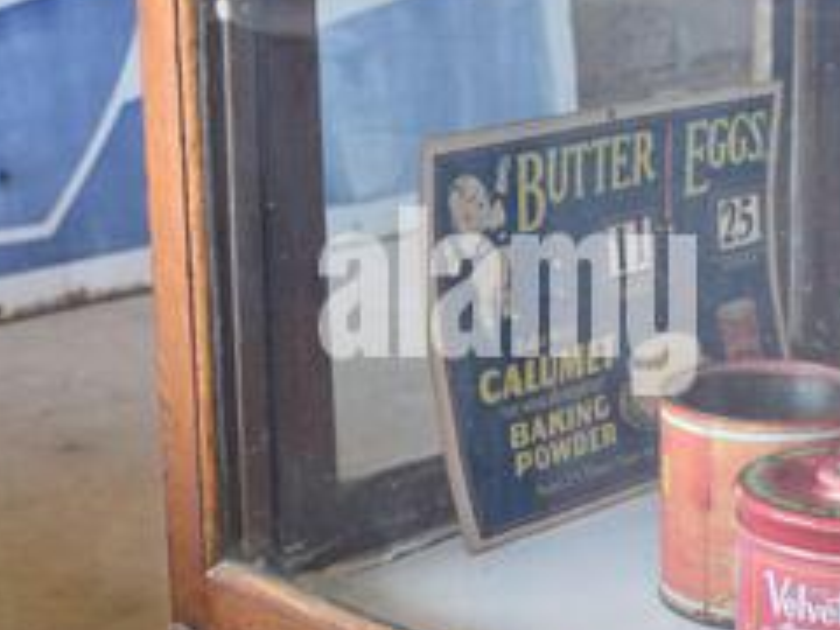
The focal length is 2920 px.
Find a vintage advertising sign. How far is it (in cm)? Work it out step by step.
Location: (600, 260)
Endpoints: (460, 516), (712, 96)
Apparent span = √((712 - 460)² + (516 - 96)²) = 490 px
Physical span ≈ 29.6 cm
Depth = focal length × physical span / apparent span = 2920 × 29.6 / 490 = 176.4 cm
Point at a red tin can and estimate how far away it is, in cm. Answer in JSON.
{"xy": [834, 610], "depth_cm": 144.9}
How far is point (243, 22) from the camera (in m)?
1.656
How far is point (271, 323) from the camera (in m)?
1.696
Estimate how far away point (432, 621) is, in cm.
164.0
